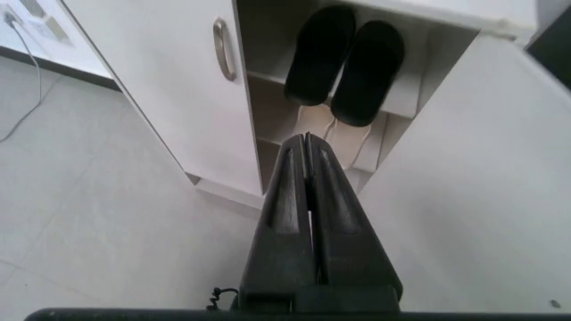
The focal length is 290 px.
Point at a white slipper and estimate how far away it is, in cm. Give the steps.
Position in the image: (316, 119)
Endpoints: (298, 118), (333, 122)
Size in pixels = √((333 - 298)² + (122 - 118)²) = 35 px
Physical size ≈ 9.3 cm
Distance = focal length · physical size / size in pixels = 290 · 9.3 / 35 = 77.1 cm
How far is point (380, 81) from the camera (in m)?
0.537
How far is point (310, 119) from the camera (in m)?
0.749
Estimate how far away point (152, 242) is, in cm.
104.2
